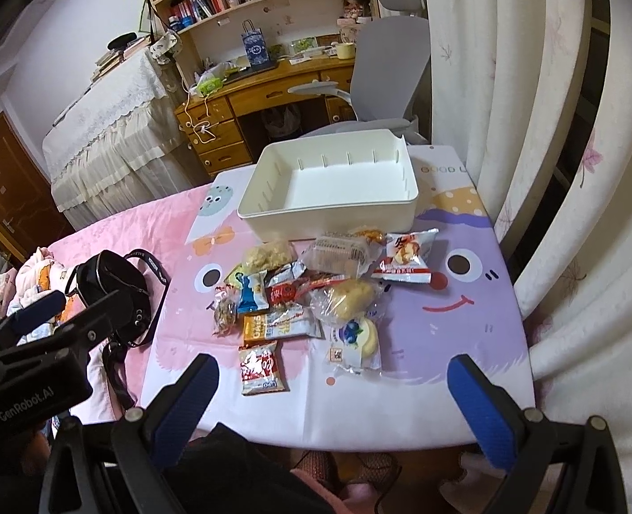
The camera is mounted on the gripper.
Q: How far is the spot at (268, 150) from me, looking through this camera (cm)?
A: I'd estimate 60.8 cm.
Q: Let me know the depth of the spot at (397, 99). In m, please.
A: Approximately 0.792 m.
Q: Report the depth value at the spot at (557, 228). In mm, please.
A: 242 mm from the camera.
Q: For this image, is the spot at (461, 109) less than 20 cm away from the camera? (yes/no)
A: No.
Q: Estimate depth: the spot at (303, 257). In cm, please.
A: That's 41.5 cm.
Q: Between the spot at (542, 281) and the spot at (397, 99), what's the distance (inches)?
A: About 30.1 in.
